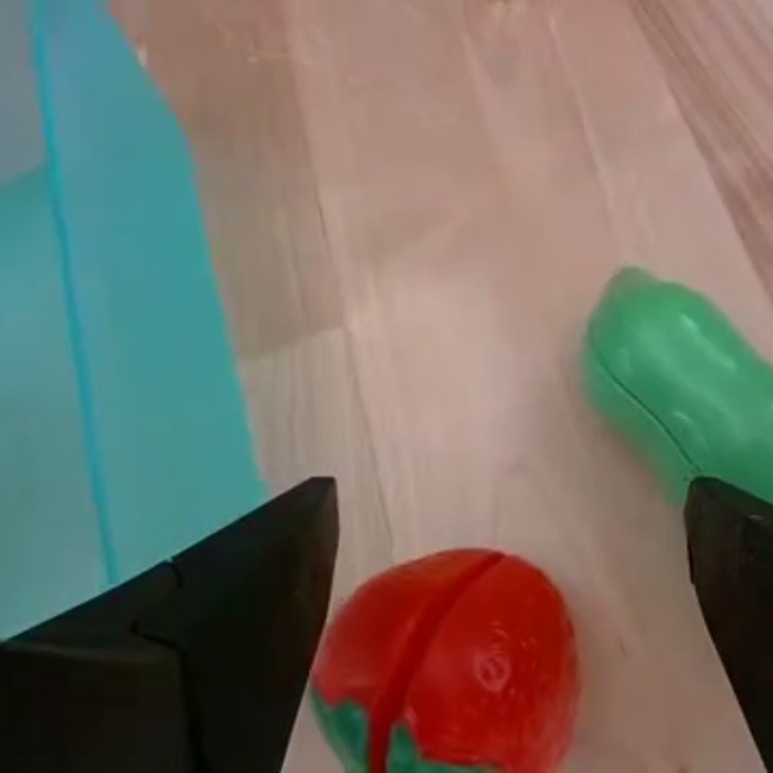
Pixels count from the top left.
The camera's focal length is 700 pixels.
Left/right offset of the red toy strawberry with respect to the end effector?
=> 11 millimetres left
Determine the vertical component, in the gripper camera image, of the red toy strawberry's offset from the gripper's pointing line.
=> 18 millimetres down
